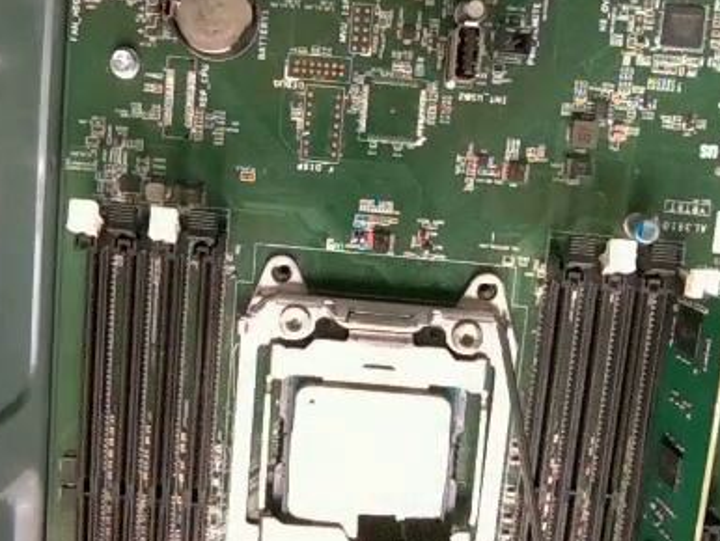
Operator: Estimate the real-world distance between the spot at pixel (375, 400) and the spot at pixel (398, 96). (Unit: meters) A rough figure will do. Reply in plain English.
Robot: Close to 0.08 m.
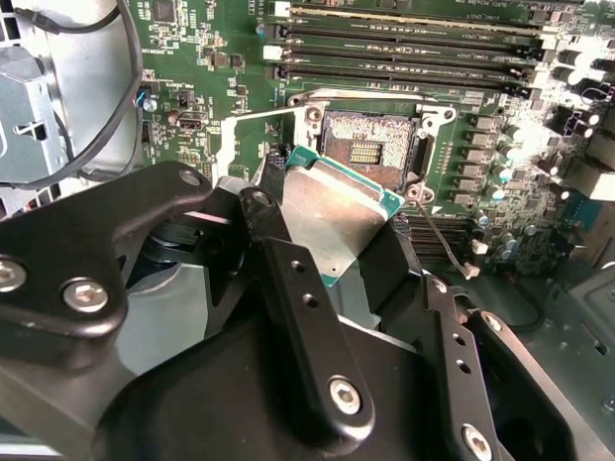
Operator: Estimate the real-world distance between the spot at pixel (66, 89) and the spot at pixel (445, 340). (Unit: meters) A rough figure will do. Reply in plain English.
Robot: Close to 0.26 m.
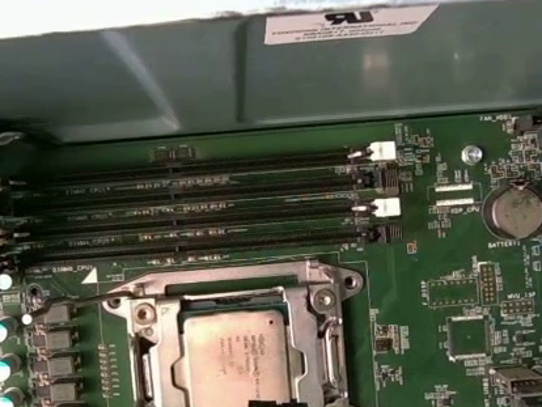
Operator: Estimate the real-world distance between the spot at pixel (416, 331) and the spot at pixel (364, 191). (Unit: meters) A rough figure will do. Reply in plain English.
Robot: Close to 0.06 m.
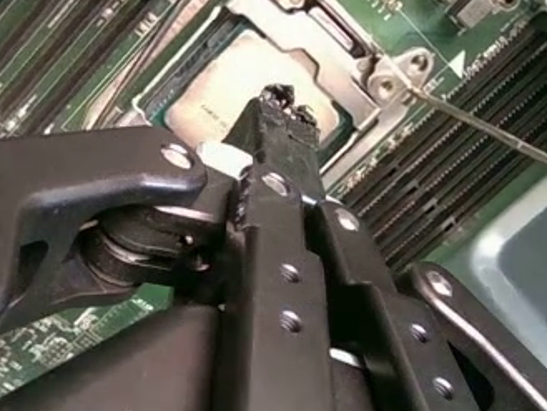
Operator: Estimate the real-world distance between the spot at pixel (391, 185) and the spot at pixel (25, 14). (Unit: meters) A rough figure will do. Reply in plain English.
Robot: Close to 0.13 m.
